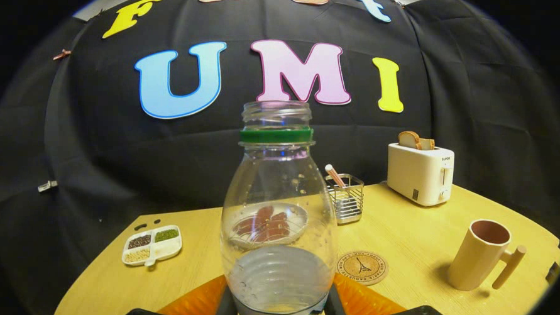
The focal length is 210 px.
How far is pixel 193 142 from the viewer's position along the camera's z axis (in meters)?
0.60

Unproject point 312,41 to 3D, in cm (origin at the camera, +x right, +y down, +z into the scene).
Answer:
(12.0, -53.0, 68.2)

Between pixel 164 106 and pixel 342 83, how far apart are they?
62.7cm

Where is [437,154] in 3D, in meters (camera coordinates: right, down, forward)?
(0.410, -0.030, 0.429)

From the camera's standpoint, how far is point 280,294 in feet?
0.25

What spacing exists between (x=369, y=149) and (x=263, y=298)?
2.612ft

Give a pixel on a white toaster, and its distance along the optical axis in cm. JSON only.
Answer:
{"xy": [420, 171], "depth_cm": 45.7}

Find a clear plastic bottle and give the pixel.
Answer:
[278, 225]

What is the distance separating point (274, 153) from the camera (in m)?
0.09

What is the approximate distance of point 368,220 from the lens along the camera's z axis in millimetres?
434

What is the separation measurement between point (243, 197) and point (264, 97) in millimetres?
613

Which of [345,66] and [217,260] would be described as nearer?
[217,260]

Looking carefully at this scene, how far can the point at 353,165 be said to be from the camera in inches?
29.56

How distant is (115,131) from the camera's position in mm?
526

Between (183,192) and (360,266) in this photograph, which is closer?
(360,266)

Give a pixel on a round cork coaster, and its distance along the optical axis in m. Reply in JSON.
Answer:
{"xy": [362, 268], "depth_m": 0.252}

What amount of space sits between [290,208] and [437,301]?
26.4 cm

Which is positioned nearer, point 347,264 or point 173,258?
point 347,264

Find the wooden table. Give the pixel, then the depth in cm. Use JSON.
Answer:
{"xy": [172, 281], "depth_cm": 24.3}

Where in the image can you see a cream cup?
(480, 255)

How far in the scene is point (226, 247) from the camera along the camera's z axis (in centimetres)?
8.5

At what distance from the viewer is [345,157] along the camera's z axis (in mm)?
739

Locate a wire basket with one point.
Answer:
(346, 198)
